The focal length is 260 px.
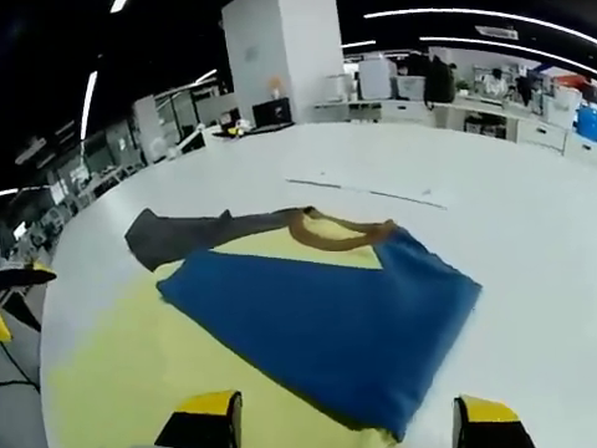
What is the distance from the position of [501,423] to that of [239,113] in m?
3.694

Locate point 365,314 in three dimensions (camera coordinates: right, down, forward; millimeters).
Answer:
(50, 68, 186)

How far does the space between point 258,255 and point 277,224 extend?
0.211 ft

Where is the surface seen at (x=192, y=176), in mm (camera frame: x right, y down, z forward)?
(-343, -163, 795)

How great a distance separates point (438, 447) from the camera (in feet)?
0.298

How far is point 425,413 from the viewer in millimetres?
112

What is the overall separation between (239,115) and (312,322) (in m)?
3.589

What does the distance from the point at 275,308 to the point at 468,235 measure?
222mm

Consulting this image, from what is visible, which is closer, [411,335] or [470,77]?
[411,335]

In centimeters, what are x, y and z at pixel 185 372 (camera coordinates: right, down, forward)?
(-9.8, 11.4, 17.8)

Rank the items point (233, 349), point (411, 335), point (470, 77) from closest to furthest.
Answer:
point (411, 335) < point (233, 349) < point (470, 77)

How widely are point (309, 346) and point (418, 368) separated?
79mm

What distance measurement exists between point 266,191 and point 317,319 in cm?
33.0

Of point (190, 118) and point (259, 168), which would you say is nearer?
point (259, 168)

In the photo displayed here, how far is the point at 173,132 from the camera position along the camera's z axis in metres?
5.351

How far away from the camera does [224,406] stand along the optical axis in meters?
0.080

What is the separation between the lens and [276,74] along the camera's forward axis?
263.3 centimetres

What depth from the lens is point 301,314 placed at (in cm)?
20.3

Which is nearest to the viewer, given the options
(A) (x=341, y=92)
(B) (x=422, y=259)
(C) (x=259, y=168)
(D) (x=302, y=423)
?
(D) (x=302, y=423)

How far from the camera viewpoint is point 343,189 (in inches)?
16.38

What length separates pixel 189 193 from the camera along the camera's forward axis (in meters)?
0.620

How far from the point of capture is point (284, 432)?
12.3 cm
